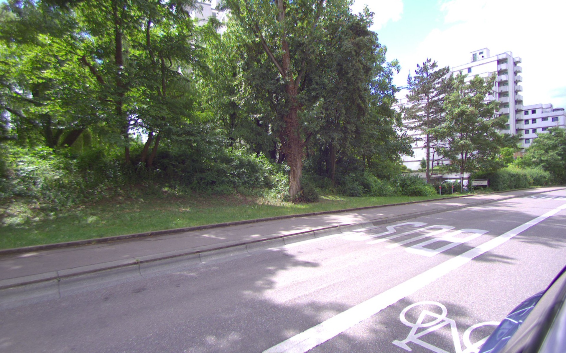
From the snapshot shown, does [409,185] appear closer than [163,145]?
No

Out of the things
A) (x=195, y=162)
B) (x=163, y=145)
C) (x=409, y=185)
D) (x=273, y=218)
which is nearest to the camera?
(x=273, y=218)

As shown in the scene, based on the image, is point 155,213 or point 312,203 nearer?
point 155,213

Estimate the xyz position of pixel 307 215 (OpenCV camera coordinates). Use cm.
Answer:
(93, 133, 957)

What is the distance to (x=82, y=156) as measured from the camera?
12689 mm

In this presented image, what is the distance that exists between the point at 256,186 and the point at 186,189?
11.5 ft

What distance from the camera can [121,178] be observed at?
39.7 feet

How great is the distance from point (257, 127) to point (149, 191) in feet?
42.7

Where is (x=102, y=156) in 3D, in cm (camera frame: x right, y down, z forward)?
(-814, -72, 1345)

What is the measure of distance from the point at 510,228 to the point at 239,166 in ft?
36.8

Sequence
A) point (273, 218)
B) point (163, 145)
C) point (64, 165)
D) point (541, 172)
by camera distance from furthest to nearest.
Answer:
point (541, 172), point (163, 145), point (64, 165), point (273, 218)

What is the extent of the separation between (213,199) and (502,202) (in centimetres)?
1513

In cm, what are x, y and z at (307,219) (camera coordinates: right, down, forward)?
(81, 133, 858)

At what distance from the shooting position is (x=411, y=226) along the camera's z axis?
8444mm

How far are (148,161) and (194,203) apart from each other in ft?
13.3

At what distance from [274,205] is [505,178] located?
2387cm

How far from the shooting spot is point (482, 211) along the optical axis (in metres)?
11.9

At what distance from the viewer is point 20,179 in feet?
33.4

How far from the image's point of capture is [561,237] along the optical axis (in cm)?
691

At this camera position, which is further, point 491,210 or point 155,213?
point 491,210

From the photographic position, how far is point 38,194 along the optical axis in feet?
32.1

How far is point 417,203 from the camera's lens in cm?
1394

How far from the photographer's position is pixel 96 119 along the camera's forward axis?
1041cm
